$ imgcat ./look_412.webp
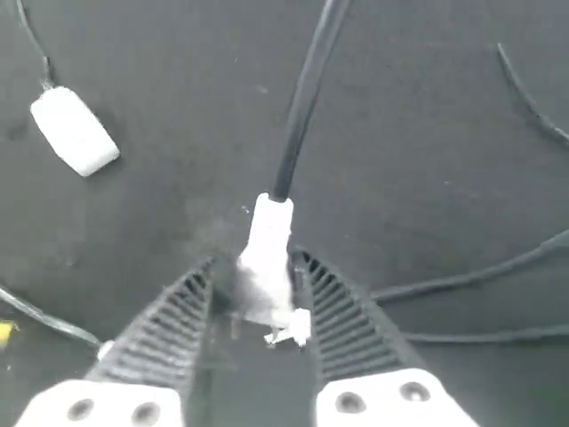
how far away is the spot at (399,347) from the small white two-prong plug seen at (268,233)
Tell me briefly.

About 5.2 centimetres, straight-line.

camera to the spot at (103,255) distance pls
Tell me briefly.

I'd estimate 23.6 centimetres.

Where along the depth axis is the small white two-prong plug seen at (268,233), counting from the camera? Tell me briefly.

Around 12.4 centimetres.

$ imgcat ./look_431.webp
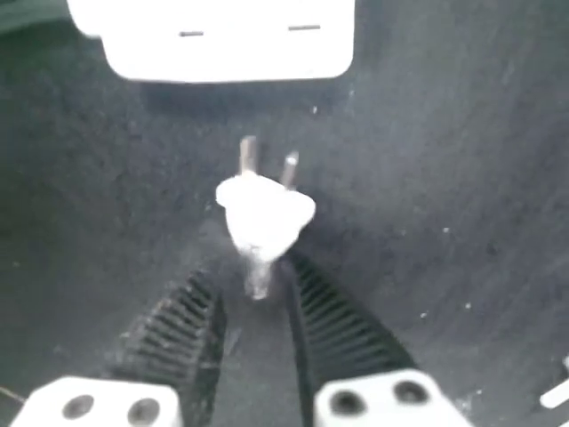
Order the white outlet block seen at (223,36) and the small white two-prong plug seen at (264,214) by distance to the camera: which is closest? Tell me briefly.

The white outlet block is closer to the camera.

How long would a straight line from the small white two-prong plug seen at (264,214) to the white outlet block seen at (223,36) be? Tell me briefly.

approx 4.8 centimetres

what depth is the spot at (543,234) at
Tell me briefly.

The spot at (543,234) sits about 11.4 centimetres away.

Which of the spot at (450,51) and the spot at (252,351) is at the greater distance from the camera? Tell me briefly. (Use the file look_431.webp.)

It would be the spot at (252,351).

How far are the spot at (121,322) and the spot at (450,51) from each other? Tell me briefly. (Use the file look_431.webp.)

I get 12.7 centimetres.

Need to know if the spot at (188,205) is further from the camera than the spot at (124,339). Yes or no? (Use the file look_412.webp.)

yes

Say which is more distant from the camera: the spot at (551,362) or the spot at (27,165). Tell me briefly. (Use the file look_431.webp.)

It's the spot at (551,362).

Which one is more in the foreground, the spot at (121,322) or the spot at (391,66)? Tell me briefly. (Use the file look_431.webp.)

Should be the spot at (391,66).

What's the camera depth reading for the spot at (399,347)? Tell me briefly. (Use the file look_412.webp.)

Roughly 8.7 centimetres.

